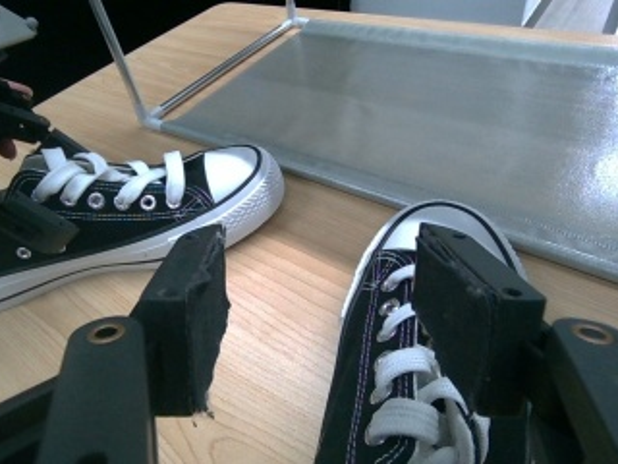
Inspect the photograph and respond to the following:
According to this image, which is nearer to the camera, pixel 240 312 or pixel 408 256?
pixel 408 256

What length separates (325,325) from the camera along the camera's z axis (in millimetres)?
241

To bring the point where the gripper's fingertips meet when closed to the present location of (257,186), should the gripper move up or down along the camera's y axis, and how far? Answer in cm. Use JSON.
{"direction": "up", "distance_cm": 3.8}

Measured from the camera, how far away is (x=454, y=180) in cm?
30.8

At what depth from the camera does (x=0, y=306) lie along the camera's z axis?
276 mm

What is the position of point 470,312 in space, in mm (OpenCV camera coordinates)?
(30, 15, 79)

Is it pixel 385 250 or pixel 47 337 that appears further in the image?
pixel 47 337

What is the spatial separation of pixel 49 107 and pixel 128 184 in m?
0.326

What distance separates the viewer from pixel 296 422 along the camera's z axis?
0.206 m

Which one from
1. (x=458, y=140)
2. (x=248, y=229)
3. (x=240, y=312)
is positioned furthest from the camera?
(x=458, y=140)

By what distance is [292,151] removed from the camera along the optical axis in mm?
358

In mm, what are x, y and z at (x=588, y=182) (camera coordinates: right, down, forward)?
(186, -33, 290)

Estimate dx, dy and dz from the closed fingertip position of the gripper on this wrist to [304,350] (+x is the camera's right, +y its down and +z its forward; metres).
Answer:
(-0.005, 0.057, 0.119)

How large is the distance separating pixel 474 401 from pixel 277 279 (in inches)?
7.71

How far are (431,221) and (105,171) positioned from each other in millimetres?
200

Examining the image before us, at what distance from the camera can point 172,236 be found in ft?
0.873

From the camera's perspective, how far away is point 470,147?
331 mm

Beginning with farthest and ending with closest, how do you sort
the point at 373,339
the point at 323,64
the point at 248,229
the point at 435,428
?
the point at 323,64, the point at 248,229, the point at 373,339, the point at 435,428

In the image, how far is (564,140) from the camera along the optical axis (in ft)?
1.056

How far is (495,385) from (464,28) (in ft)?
1.591

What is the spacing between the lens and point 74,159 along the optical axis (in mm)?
267

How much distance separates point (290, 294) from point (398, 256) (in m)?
0.080

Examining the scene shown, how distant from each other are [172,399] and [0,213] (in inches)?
7.94

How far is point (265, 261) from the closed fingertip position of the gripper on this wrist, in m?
0.170

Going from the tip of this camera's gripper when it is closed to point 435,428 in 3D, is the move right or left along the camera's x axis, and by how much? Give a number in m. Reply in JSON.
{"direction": "right", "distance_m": 0.034}

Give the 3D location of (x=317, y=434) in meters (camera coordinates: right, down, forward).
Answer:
(0.004, 0.097, 0.201)

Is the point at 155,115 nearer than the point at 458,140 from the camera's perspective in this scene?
No
